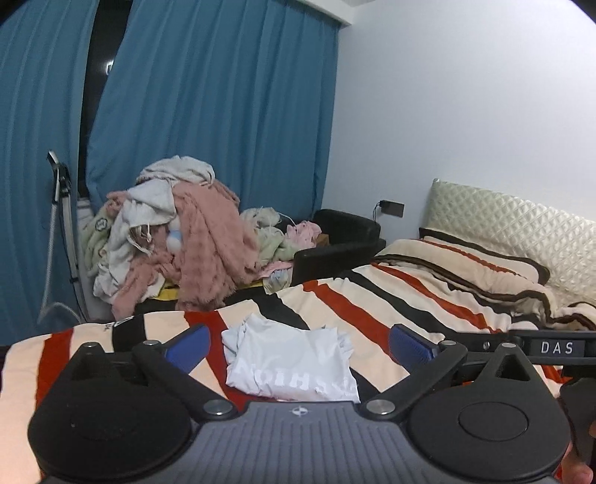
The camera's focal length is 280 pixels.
Input: Looking at this photo, what's the depth of the metal stand at <68, 225>? No need to be exact. Tell me briefly.
Output: It's roughly 97 cm from the lens.
Input: Looking at this photo, what's the depth of the quilted cream headboard at <522, 227>? No need to be exact. Tell me briefly.
Output: It's roughly 105 cm from the lens.
Input: Looking at this photo, what's the depth of the white T-shirt at <292, 363>? No need to be exact. Tell me briefly.
Output: It's roughly 56 cm from the lens.
Input: Looking at this photo, what's the depth of the spot at pixel <373, 197>? No need to be exact. Tell me briefly.
Output: It's roughly 189 cm from the lens.
Input: Looking at this photo, what's the depth of the spot at pixel <216, 364>? No need to be exact. Tell me briefly.
Output: It's roughly 56 cm from the lens.
